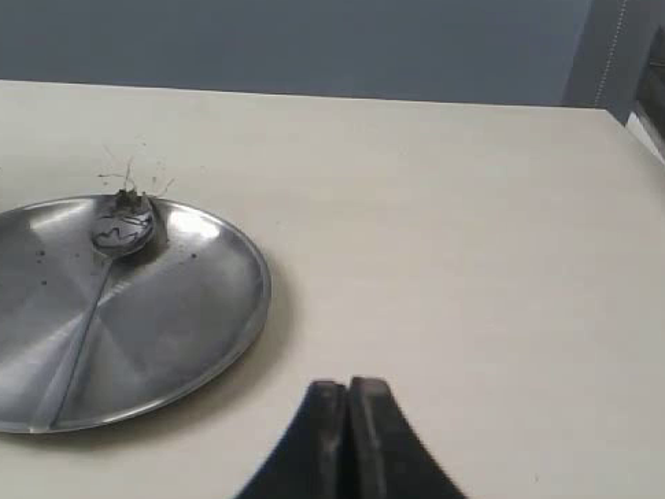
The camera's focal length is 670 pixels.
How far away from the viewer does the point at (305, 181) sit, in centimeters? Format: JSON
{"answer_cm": 53.9}
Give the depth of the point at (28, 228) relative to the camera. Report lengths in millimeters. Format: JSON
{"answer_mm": 438}
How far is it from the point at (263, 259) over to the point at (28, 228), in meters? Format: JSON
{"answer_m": 0.152}
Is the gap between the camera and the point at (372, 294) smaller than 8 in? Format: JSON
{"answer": false}
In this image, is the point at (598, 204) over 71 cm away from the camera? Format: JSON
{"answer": false}
